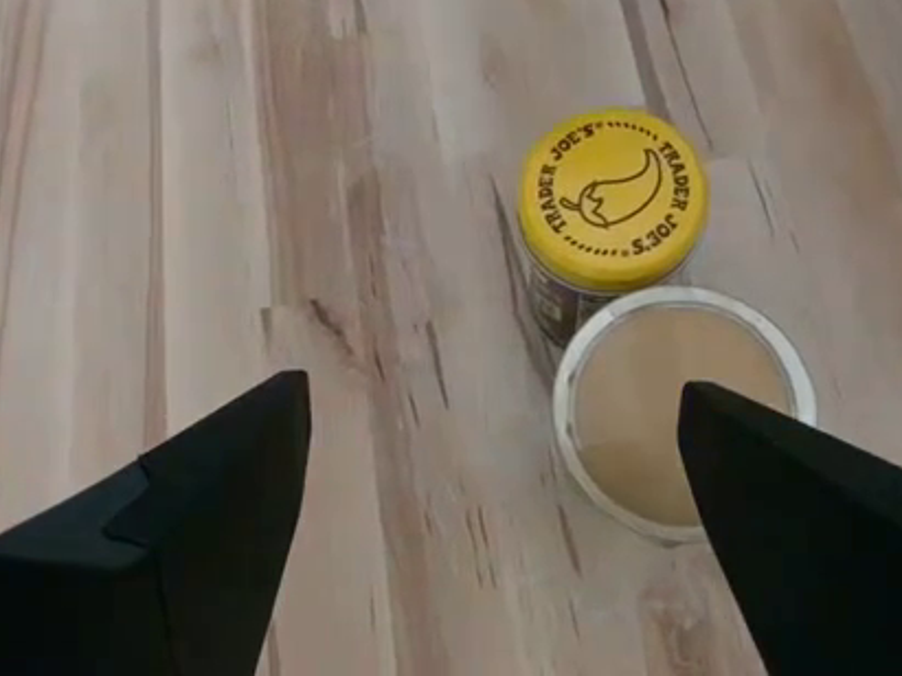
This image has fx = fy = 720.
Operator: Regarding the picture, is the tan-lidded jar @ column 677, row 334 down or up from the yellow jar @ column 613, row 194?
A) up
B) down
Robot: B
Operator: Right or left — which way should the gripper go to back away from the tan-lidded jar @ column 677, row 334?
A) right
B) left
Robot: B
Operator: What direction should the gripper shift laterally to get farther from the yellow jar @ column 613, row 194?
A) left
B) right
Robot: A
